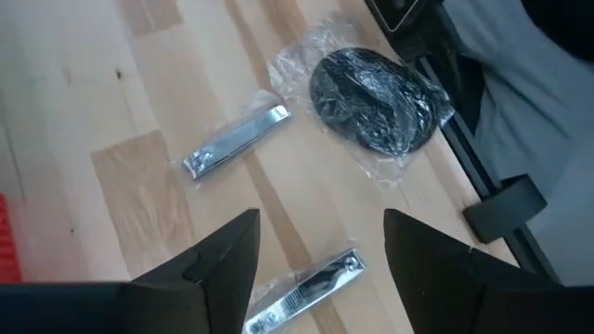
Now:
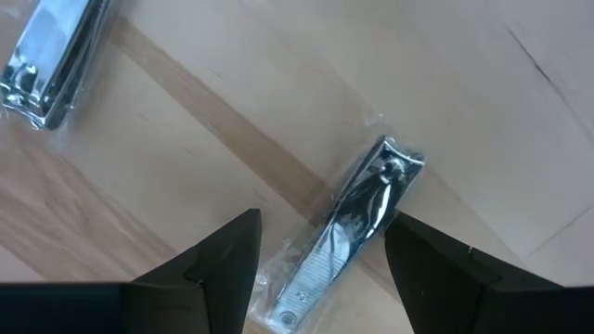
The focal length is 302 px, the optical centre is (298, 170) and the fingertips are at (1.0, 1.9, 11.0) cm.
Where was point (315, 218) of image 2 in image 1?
[300, 274]
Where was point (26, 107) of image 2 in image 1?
[194, 168]
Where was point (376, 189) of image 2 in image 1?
[340, 270]
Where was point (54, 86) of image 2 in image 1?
[211, 165]
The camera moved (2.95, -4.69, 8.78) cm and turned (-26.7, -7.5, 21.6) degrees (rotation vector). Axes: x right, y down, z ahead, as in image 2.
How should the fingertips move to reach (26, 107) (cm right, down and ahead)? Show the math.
Match in image 1: (194, 168)
Lens distortion: small
Without the rotation = (194, 168) rotated by (26.7, 7.5, -21.6) degrees = (209, 58)
Disparity in x = 209 - 26 = 183 px
Pixels from centre = 209 - 298 = -89 px
Depth = (focal length · move right - pixels from centre · move ahead) / disparity = (302 · 2.95 - (-89) · 8.78) / 183 = (890.9 - (-781.42)) / 183 = 1672.32 / 183 = 9.1 cm
Right of the camera ≈ -8.4 cm
Down from the camera ≈ -1.9 cm
From the fingertips = (right, down, depth) - fingertips = (-8.4, -1.9, 9.1) - (1.0, 1.9, 11.0) = (-9.4, -3.8, -1.9) cm
Between the fingers? no
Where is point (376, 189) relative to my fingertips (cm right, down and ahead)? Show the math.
Match in image 1: (340, 270)
Lens distortion: small
Without the rotation = (340, 270) rotated by (26.7, 7.5, -21.6) degrees = (387, 99)
Disparity in y = 99 - 189 = -90 px
Pixels from centre = 99 - 170 = -71 px
Depth = (focal length · move down - pixels from centre · move ahead) / disparity = (302 · (-4.69) - (-71) · 8.78) / (-90) = (-1416.38 - (-623.38)) / (-90) = -793 / (-90) = 8.8 cm
Right of the camera = (x - centre x) · depth / focal length = (376 - 298) · 8.8 / 302 = 2.3 cm
Down from the camera = (y - centre y) · depth / focal length = (189 - 170) · 8.8 / 302 = 0.6 cm
From the fingertips = (right, down, depth) - fingertips = (2.3, 0.6, 8.8) - (1.0, 1.9, 11.0) = (1.3, -1.3, -2.2) cm
Between the fingers? no
